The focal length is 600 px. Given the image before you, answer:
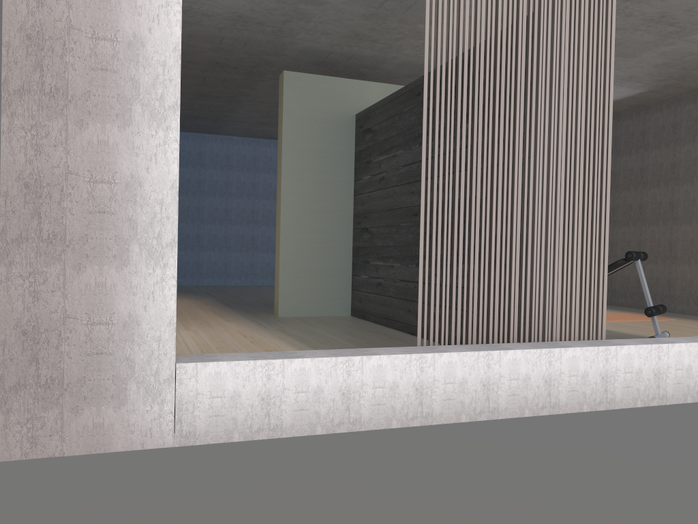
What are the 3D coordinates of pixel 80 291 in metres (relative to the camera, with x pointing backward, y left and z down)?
(-2.11, 0.94, 0.10)

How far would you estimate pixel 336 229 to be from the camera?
639 centimetres

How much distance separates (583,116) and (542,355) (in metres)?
1.26

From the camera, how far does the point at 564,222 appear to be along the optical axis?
3099 mm

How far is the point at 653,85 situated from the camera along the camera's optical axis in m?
7.27

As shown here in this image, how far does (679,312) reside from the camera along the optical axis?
25.0 ft

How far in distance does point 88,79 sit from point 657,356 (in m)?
2.86

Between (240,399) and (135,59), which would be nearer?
(135,59)

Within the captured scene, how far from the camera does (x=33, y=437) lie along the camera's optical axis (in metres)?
2.08

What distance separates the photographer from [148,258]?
7.19 feet

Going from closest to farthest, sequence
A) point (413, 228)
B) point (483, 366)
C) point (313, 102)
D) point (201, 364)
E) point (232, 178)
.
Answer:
point (201, 364) < point (483, 366) < point (413, 228) < point (313, 102) < point (232, 178)

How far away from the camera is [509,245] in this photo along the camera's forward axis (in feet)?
9.74

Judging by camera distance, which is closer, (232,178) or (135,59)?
(135,59)

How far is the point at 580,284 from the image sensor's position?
125 inches

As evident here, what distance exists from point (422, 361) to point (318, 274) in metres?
3.81

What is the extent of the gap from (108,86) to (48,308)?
2.62 feet

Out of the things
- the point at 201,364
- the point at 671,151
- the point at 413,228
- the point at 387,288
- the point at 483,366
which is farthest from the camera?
the point at 671,151

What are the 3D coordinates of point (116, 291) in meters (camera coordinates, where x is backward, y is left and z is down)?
(-2.16, 0.83, 0.11)

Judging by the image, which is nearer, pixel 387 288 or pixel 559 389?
pixel 559 389

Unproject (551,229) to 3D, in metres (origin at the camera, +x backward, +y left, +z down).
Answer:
(-3.07, -1.03, -0.16)

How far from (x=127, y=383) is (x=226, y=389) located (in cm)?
36

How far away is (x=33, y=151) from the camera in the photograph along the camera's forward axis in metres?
2.06

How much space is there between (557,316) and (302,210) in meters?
3.62
